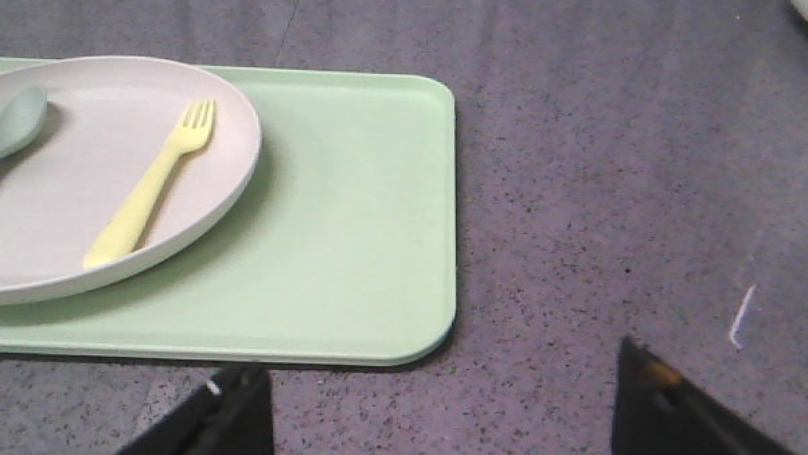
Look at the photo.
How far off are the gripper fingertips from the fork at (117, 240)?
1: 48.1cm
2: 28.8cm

2

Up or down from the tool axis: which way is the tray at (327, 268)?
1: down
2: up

1

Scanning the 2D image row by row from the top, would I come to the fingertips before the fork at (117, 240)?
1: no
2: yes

1

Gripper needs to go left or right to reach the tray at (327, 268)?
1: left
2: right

1

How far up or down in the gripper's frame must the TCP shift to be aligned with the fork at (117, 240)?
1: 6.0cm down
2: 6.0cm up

1

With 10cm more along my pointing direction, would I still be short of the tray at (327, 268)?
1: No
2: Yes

2

